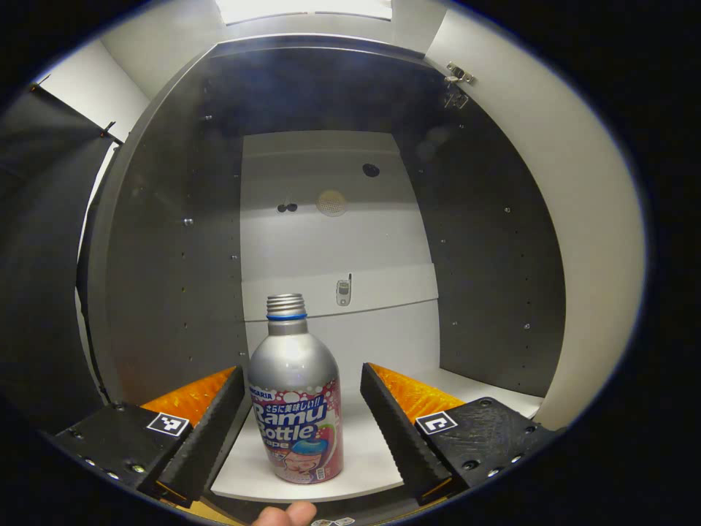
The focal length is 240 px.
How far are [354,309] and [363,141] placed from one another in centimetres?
39.7

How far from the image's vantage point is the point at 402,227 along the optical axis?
0.422 m

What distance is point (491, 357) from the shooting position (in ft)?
0.862

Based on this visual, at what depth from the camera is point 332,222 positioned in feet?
1.289

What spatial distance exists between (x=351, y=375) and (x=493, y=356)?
0.227 m

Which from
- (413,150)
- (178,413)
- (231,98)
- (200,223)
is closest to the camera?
(178,413)

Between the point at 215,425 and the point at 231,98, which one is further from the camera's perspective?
the point at 231,98

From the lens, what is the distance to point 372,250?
39.7cm

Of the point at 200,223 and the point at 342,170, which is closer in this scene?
the point at 200,223

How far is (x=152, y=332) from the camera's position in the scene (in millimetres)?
99

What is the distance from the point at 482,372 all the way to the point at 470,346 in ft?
0.178

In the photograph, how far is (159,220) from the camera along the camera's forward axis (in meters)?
0.121

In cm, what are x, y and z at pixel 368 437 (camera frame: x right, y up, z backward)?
(3.4, -22.9, -20.0)

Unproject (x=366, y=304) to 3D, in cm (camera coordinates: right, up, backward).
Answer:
(2.8, -7.5, -37.2)

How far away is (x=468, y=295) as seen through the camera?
0.327 meters

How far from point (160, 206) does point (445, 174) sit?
383 mm

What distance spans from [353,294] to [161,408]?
1.058ft

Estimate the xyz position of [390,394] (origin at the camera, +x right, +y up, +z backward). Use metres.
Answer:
(0.025, -0.080, -0.108)

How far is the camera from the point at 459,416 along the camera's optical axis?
0.232 ft

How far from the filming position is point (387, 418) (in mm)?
94

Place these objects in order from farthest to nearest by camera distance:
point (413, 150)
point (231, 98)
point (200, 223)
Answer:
point (413, 150), point (231, 98), point (200, 223)

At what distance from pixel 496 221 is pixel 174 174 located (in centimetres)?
35.1

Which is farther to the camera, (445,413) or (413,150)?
(413,150)
